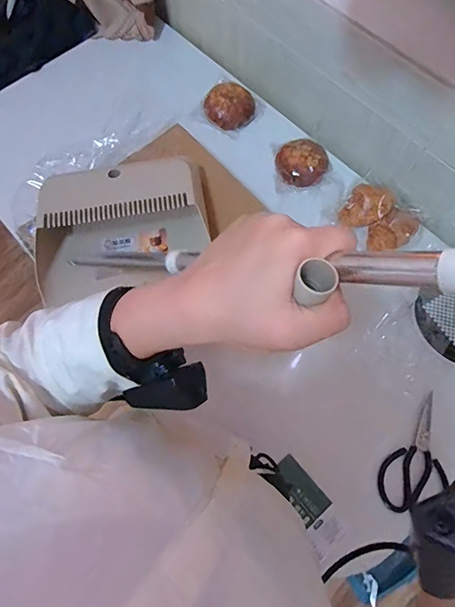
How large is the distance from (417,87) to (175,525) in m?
0.706

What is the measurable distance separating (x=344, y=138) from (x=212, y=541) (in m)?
0.792

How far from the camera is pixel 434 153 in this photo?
2.316 ft

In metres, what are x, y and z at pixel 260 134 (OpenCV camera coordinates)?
(0.071, -0.357, 0.894)

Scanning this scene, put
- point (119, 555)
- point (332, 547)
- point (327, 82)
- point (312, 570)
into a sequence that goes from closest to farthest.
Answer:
point (119, 555)
point (312, 570)
point (332, 547)
point (327, 82)

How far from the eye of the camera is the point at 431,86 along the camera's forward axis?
64.3 cm

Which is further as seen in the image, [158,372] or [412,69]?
[412,69]

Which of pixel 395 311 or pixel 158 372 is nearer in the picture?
pixel 158 372

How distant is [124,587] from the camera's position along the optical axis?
8.37 inches

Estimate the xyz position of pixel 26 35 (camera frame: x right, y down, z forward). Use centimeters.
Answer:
(-47.7, -63.6, 100.3)

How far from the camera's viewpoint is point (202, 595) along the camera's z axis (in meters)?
0.227

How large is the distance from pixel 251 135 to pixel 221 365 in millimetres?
490

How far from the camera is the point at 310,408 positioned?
73.6 centimetres

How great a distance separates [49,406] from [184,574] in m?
0.159

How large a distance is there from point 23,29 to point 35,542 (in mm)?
1168

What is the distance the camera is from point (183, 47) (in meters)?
1.039

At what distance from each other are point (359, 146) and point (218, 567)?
30.88 inches

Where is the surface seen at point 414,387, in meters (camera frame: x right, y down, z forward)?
(0.305, 0.137, 0.689)

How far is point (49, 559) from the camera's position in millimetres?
206

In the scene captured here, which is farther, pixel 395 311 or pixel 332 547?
pixel 395 311

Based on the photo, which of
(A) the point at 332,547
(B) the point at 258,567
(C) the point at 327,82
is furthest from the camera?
(C) the point at 327,82

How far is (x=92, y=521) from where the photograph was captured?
0.230 metres

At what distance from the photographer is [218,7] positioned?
0.912 metres
